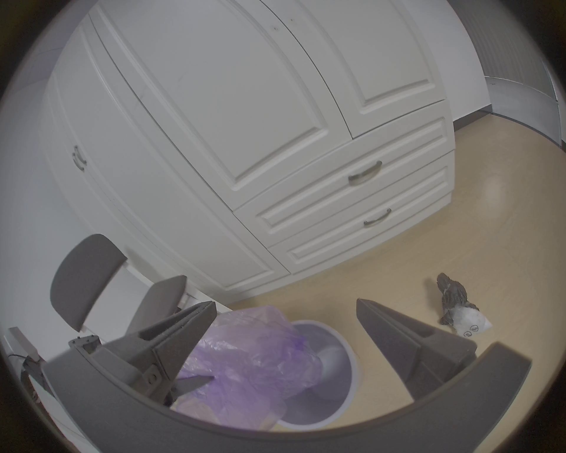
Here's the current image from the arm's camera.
Checking the spot at pixel [345, 116] against the spot at pixel [414, 204], the one with less depth is the spot at pixel [345, 116].
Of the spot at pixel [294, 274] and the spot at pixel [262, 243], the one with the larger depth is the spot at pixel [294, 274].
The camera is separated from the spot at pixel [166, 141] by 316 mm.
The distance between the lens and the spot at pixel [210, 149] is 347 mm.
The segment joining the spot at pixel [210, 149] and the spot at pixel [345, 116] has a length of 349 mm.
Looking through the camera, the spot at pixel [238, 209] is about 452 mm away.
